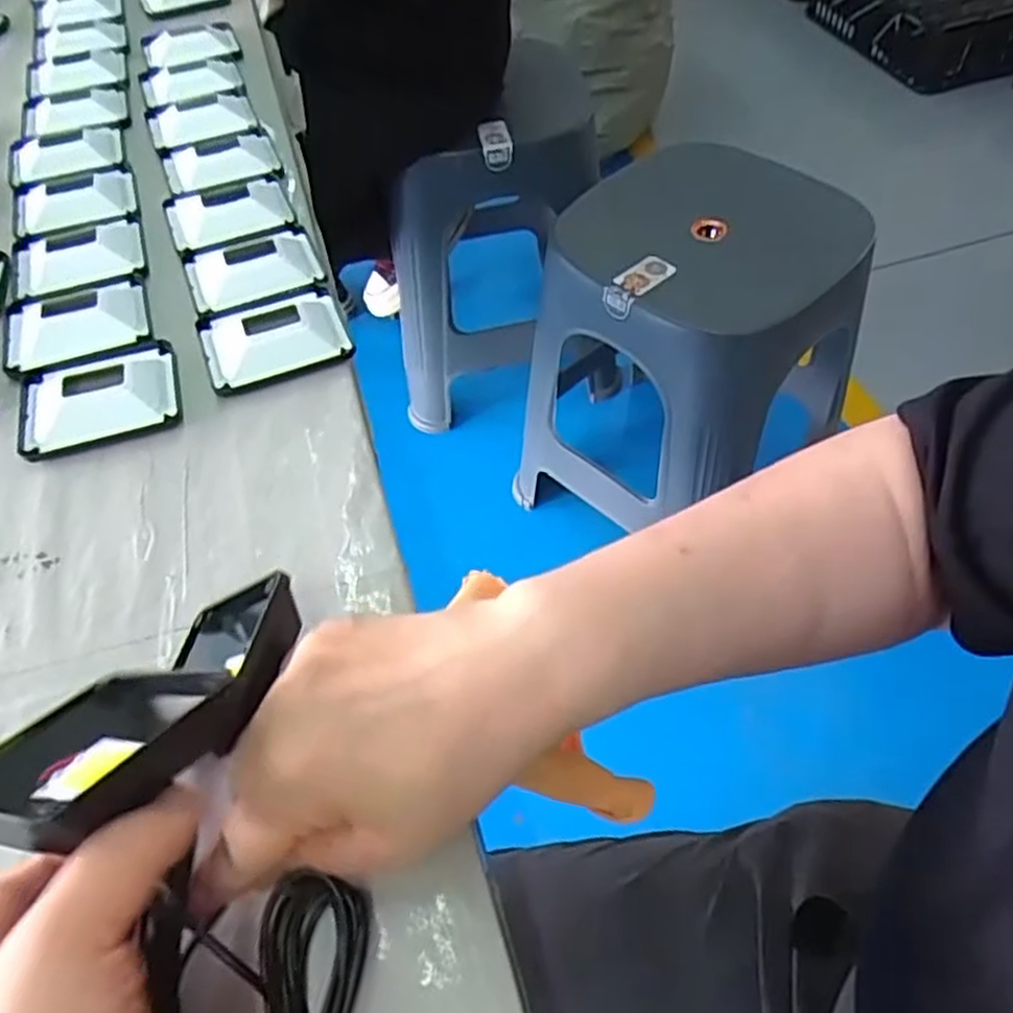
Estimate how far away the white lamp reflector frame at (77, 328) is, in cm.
43.5
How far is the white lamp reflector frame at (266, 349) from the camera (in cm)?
42.7
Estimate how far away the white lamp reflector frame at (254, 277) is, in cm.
46.4
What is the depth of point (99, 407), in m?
0.398
